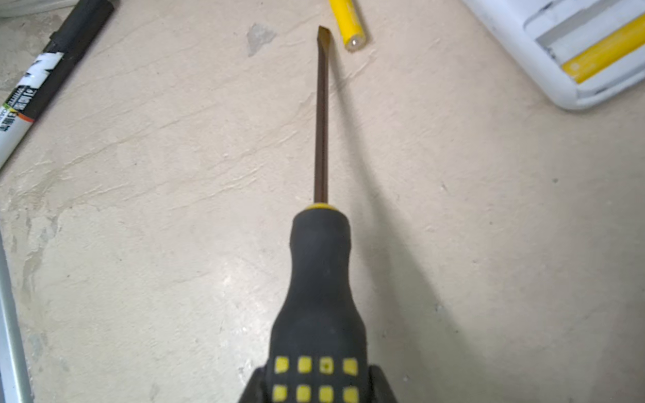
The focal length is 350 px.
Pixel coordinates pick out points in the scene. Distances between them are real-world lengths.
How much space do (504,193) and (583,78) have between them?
4.3cm

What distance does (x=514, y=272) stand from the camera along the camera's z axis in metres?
0.123

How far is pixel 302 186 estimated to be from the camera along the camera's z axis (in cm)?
15.1

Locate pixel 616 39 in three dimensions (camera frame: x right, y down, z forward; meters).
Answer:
(0.098, -0.051, 0.117)

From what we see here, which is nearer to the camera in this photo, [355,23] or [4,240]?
[355,23]

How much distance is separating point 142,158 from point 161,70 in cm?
4.9

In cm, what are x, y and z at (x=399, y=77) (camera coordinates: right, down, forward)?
(3.3, -5.1, 15.2)

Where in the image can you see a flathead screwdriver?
(321, 130)

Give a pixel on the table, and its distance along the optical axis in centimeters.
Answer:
(174,211), 16.6 centimeters

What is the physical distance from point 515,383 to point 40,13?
0.331 metres

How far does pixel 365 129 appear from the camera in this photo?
15.0 centimetres

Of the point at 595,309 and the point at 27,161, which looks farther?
the point at 27,161

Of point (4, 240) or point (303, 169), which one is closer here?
point (303, 169)

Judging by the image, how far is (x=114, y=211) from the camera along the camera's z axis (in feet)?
0.573

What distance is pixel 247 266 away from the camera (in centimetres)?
14.9

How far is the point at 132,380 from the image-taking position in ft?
0.494

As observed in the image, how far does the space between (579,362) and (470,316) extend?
0.108ft

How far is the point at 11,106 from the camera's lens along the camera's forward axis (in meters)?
0.192

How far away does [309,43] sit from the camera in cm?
16.9
